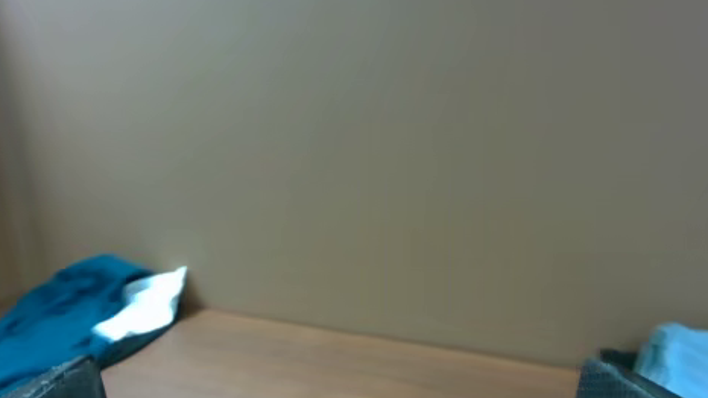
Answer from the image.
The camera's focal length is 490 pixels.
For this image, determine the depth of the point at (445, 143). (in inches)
23.2 inches
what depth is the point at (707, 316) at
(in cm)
52.6 centimetres
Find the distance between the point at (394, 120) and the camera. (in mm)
609 millimetres
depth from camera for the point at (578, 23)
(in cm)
49.7 centimetres
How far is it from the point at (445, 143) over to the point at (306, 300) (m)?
0.327 metres
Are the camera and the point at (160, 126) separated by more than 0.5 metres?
yes
